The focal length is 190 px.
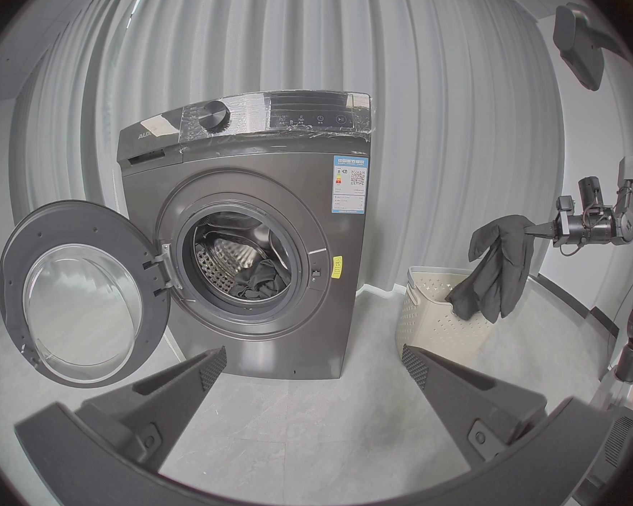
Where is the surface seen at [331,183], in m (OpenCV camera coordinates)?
(0.030, -0.133, 0.348)

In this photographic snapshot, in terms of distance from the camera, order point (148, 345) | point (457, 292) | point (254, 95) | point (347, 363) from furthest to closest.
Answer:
point (347, 363) → point (457, 292) → point (148, 345) → point (254, 95)

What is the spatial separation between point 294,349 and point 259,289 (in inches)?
8.67

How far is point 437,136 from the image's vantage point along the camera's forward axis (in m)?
0.777

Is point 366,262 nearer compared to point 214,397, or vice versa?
point 214,397

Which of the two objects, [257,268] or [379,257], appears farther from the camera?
[379,257]

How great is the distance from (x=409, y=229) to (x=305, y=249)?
86.4cm

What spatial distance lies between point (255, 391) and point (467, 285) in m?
0.776

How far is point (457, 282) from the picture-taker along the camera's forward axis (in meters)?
0.717

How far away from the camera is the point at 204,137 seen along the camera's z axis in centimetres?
29.0

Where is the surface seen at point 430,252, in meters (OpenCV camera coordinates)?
(0.725, -0.006, 1.081)

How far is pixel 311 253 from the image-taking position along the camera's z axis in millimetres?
414

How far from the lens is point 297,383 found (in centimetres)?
59.7

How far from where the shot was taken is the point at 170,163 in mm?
311

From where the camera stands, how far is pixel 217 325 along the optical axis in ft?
1.628

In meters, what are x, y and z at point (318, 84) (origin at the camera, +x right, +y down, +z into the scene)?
(0.014, -0.776, 0.680)

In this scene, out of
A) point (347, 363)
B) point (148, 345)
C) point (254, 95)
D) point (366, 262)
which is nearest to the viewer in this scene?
point (254, 95)

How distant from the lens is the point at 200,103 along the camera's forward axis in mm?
275

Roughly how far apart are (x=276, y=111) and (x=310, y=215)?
21.4 centimetres

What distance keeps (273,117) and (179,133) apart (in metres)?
0.199

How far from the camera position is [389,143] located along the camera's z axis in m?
0.861

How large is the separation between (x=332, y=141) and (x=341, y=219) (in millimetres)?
153

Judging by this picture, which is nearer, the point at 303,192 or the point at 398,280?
the point at 303,192
